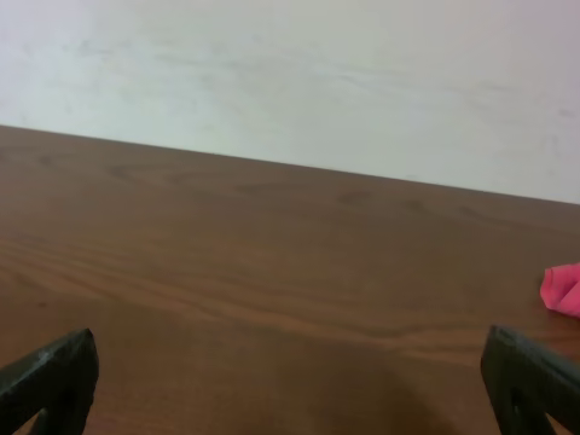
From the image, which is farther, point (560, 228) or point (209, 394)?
point (560, 228)

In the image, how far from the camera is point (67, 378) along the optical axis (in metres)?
0.083

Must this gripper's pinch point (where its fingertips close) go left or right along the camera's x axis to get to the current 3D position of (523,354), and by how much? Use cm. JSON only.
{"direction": "right", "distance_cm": 4.9}

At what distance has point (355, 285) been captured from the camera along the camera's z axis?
382mm

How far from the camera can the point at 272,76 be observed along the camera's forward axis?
0.560 metres

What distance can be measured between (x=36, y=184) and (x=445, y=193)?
0.559 meters

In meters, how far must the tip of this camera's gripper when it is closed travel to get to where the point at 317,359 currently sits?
0.221

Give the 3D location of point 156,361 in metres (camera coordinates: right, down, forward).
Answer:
(-0.098, 0.106, 0.287)

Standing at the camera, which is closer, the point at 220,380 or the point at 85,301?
the point at 220,380

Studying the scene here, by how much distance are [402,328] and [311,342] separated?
8.3cm

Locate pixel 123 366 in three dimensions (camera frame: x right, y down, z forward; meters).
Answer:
(-0.120, 0.108, 0.281)

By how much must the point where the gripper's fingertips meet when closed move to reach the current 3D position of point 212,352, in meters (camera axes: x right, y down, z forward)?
(-0.058, 0.069, 0.204)

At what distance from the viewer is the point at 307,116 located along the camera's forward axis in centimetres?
58.0

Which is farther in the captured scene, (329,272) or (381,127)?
(381,127)

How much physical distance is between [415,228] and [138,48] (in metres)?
0.467

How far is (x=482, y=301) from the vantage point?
1.234ft

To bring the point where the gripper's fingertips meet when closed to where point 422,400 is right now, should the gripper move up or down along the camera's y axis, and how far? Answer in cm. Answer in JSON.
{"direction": "down", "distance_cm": 9.6}

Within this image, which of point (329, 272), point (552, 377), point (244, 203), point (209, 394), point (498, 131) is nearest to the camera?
point (552, 377)

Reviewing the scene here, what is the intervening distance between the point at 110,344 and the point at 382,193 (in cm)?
39.6

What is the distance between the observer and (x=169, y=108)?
0.607 metres

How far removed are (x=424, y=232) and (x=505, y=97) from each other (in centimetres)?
23.0

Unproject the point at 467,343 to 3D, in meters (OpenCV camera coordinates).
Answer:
(0.148, 0.106, 0.329)

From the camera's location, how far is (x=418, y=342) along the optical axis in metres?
0.325

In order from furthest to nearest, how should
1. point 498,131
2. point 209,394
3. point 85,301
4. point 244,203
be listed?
point 498,131, point 244,203, point 85,301, point 209,394

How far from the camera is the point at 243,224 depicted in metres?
0.461

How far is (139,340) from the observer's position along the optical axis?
0.992 feet

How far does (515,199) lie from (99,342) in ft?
1.861
